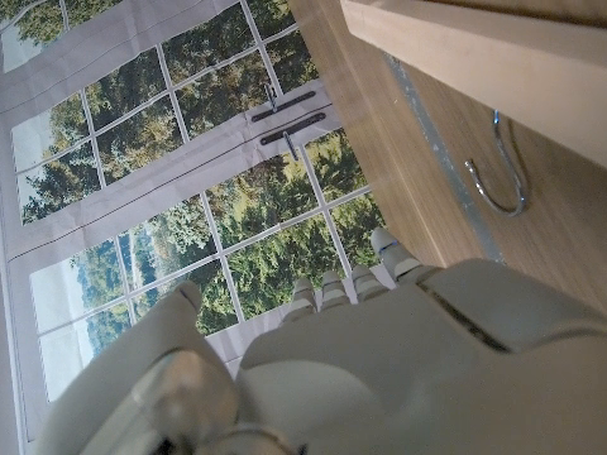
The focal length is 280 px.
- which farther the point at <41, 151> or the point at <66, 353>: the point at <41, 151>
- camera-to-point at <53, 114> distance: 60cm
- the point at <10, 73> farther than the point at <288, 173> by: 14cm
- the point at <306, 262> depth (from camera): 48cm
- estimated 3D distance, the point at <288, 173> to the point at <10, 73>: 75cm
